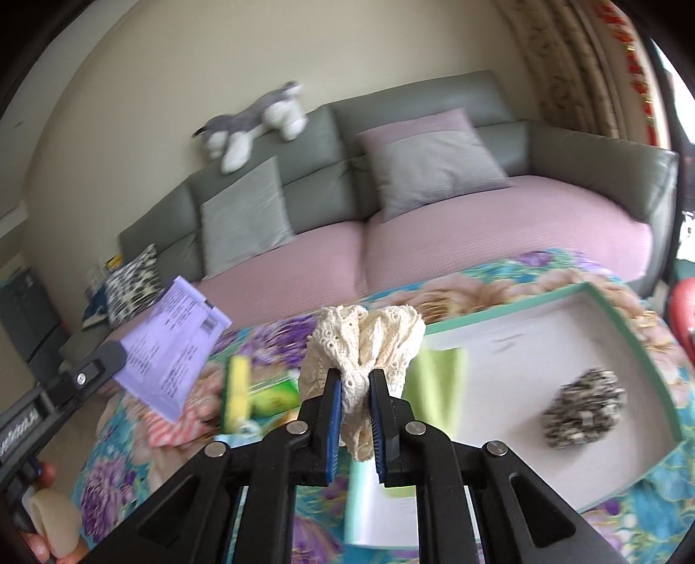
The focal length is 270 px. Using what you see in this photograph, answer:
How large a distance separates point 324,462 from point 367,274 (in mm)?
532

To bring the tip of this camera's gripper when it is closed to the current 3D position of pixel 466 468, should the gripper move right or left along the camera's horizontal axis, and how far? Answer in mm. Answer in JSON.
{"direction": "right", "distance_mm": 32}

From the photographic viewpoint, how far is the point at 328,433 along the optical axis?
3.05 inches

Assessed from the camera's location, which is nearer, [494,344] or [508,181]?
[494,344]

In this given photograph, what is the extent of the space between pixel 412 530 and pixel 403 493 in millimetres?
37

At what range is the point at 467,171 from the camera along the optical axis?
661mm

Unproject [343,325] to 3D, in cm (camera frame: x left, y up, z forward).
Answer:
(0.4, -0.9, 12.8)

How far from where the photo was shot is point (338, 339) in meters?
0.12

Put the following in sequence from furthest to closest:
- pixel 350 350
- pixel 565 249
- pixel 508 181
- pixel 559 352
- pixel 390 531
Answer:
pixel 508 181 > pixel 565 249 > pixel 559 352 > pixel 390 531 > pixel 350 350

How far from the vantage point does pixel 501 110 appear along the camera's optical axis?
0.77 meters

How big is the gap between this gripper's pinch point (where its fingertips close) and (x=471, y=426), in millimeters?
151

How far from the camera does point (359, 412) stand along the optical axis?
0.11 m

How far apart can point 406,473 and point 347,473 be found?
19.0 centimetres

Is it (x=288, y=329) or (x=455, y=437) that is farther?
(x=288, y=329)

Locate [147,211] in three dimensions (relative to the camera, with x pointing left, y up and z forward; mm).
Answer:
(1339, 622, 1284)

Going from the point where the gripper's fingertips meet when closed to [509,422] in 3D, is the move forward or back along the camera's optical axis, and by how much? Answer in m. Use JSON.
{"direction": "forward", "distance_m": 0.063}

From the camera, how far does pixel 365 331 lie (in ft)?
0.41

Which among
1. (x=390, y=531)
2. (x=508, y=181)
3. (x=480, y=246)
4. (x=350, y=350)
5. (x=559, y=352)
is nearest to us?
(x=350, y=350)

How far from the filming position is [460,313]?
337 mm

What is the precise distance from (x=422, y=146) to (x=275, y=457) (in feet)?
2.84

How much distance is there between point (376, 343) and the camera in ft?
0.39

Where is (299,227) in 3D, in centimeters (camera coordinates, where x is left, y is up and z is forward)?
(19.6, 29.5, 96.0)

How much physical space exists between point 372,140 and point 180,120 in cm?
121.7

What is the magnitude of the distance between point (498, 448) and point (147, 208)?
1962mm

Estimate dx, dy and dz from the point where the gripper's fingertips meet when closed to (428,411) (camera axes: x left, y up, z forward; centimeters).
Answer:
(-6.6, -5.6, 8.8)

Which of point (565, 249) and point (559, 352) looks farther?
point (565, 249)

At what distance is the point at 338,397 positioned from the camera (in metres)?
0.10
